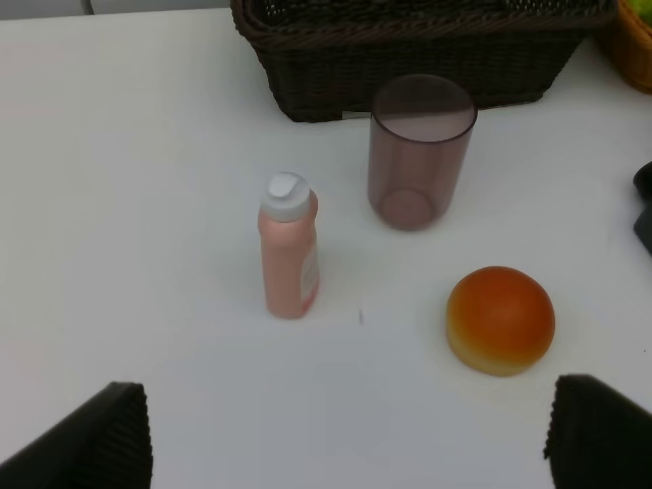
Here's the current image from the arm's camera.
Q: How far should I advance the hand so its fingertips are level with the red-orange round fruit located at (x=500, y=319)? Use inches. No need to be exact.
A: 9 inches.
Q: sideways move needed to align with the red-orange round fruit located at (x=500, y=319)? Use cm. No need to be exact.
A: Should be 10 centimetres right.
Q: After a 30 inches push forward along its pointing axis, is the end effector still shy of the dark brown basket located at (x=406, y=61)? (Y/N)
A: N
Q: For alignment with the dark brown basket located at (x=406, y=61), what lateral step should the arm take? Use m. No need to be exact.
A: Around 0.06 metres right.
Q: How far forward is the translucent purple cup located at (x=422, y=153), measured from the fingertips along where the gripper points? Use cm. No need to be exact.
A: That'd be 28 centimetres.
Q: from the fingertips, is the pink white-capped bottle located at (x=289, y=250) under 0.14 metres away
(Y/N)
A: N
